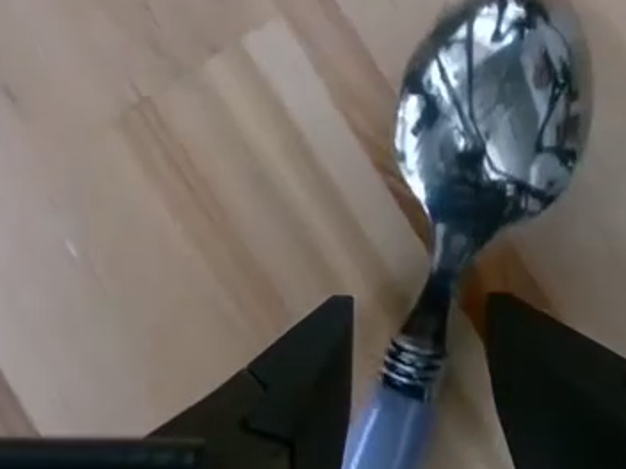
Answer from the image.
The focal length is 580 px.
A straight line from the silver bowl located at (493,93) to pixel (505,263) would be 33 millimeters long.
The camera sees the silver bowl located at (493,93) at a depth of 96 millimeters.
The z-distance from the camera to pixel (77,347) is 120 millimeters.
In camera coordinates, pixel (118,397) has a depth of 120 millimeters.
